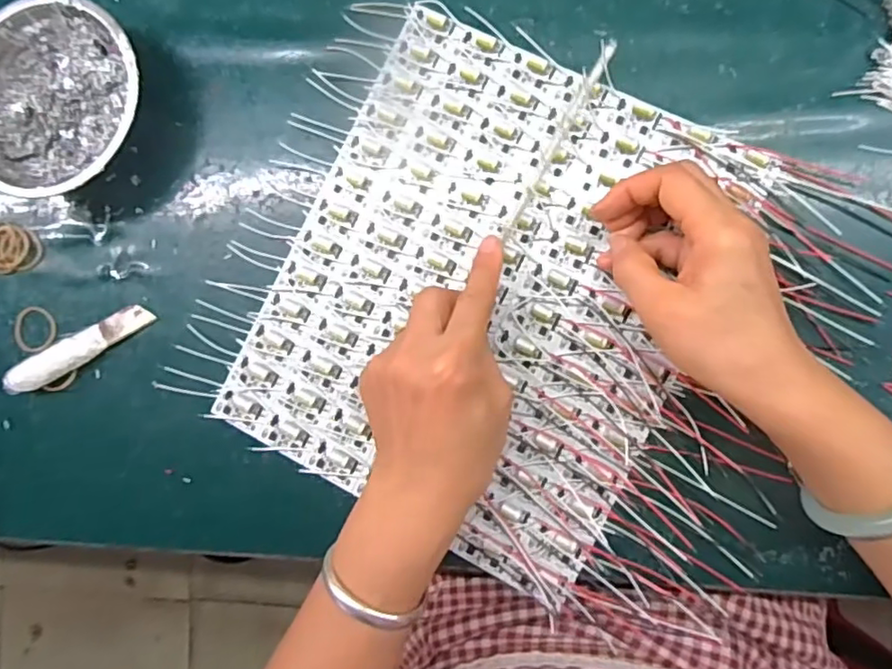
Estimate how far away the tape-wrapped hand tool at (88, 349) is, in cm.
39.7
